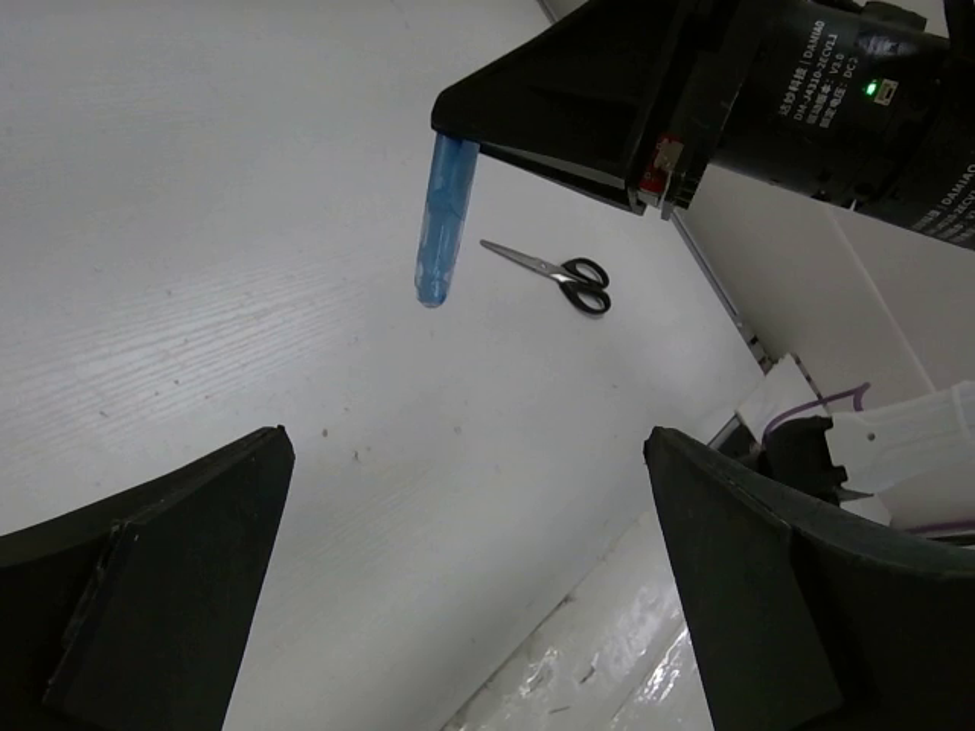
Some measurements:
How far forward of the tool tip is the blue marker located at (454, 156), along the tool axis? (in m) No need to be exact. The remaining forward travel before the fingers are even with the blue marker located at (454, 156) is 0.12 m.
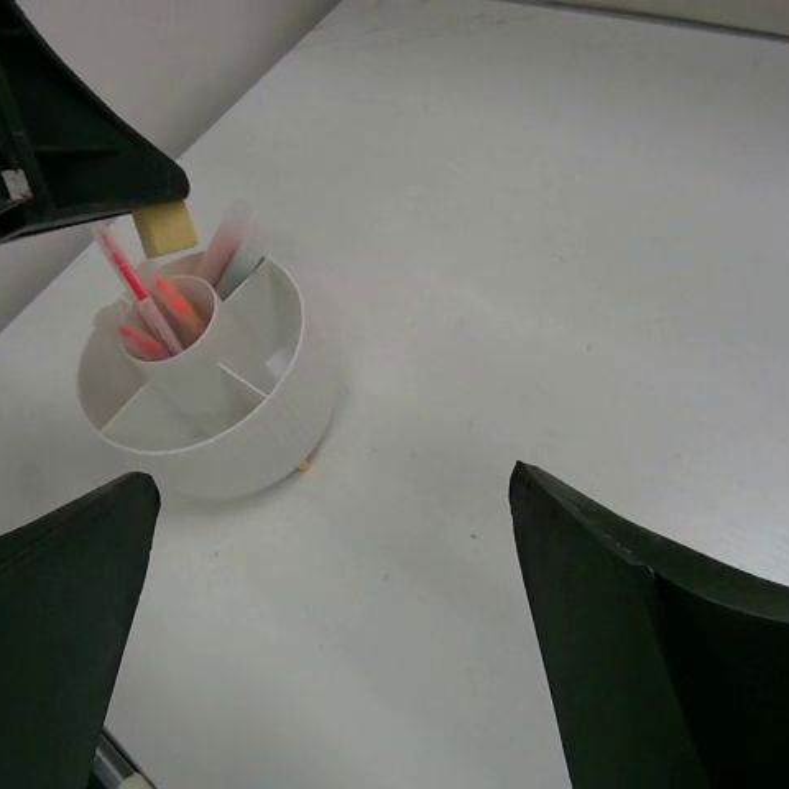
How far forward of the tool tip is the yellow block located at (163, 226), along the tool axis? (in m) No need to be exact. The remaining forward travel before the fingers are even with the yellow block located at (163, 226) is 0.15 m.
